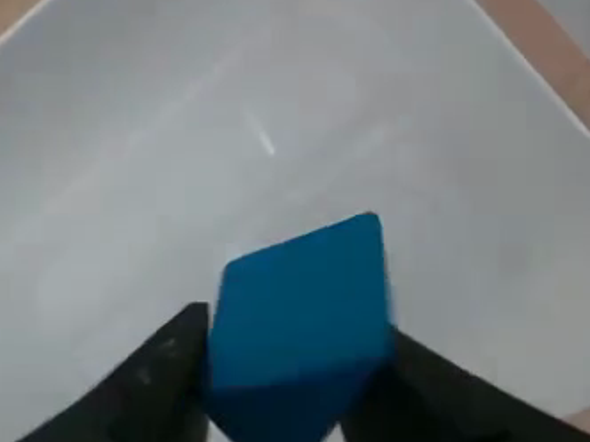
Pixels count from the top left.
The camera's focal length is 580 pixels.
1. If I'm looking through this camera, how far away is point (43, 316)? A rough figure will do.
18 centimeters
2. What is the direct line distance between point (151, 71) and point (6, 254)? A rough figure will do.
8 centimeters
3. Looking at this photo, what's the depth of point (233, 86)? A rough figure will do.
19 centimeters
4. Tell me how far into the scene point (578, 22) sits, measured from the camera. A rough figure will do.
19 centimeters
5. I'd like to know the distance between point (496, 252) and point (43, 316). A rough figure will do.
15 centimeters
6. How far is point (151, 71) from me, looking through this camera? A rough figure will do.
18 centimeters
